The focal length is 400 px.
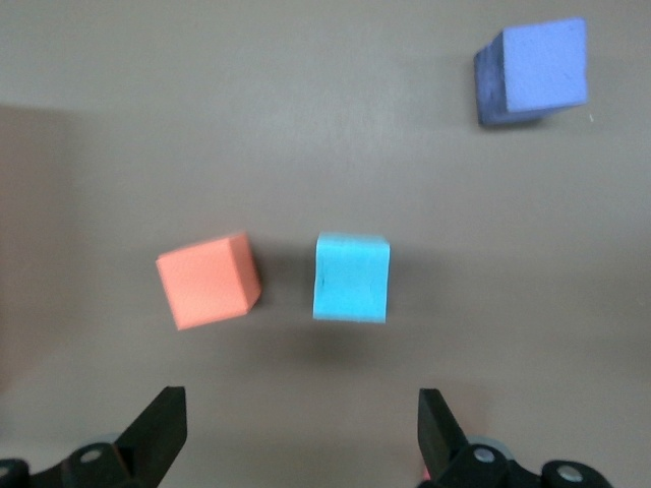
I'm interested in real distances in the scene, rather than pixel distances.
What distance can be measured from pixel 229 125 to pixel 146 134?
76 mm

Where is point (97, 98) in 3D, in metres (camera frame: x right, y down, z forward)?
(-0.208, -0.135, 0.351)

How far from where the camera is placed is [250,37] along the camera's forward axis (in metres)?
0.340

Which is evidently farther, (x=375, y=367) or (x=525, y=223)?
(x=375, y=367)

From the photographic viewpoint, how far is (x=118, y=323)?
38.5 cm

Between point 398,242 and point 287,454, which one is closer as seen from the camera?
point 398,242

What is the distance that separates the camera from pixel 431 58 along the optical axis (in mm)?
340

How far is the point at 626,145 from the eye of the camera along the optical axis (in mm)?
348

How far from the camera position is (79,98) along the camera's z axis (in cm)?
35.1

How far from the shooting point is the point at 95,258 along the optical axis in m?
0.375

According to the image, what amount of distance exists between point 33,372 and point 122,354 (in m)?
0.096

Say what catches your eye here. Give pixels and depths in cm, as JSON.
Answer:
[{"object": "blue block", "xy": [351, 277], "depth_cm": 30.7}]

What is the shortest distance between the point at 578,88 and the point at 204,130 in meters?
0.302

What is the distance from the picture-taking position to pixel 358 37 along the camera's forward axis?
339mm

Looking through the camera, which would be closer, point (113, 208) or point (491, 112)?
point (491, 112)

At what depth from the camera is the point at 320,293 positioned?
31.0 cm

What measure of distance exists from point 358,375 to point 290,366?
0.068m

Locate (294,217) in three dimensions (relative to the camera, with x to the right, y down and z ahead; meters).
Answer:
(-0.032, -0.029, 0.365)
